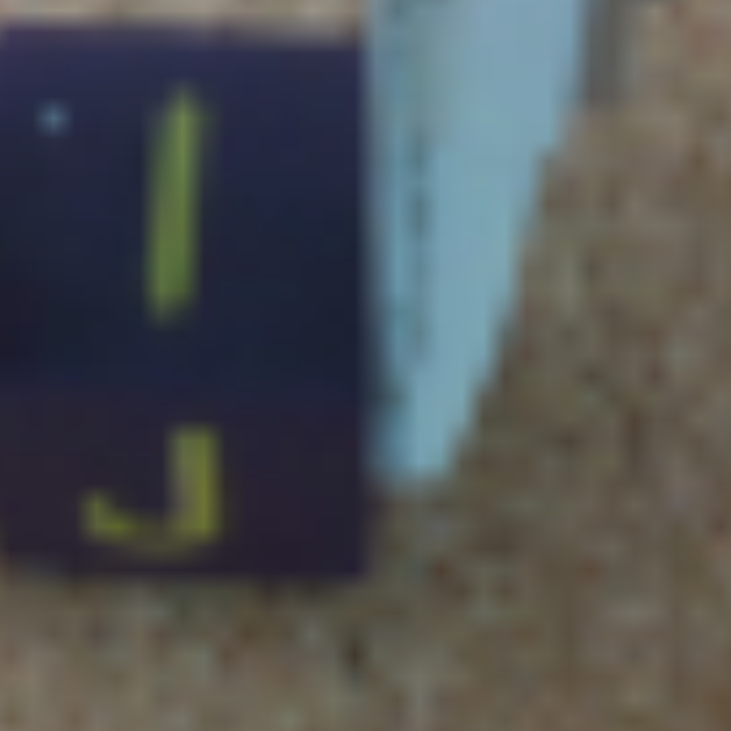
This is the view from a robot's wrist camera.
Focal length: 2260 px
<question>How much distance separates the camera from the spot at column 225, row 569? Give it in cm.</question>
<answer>19.7cm</answer>
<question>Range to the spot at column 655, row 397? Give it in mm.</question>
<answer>213mm</answer>
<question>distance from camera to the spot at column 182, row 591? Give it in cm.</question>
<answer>20.0cm</answer>
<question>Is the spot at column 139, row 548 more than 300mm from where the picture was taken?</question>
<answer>no</answer>
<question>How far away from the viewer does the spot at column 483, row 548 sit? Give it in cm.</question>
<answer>20.4cm</answer>
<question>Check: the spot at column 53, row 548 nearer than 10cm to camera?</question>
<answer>no</answer>
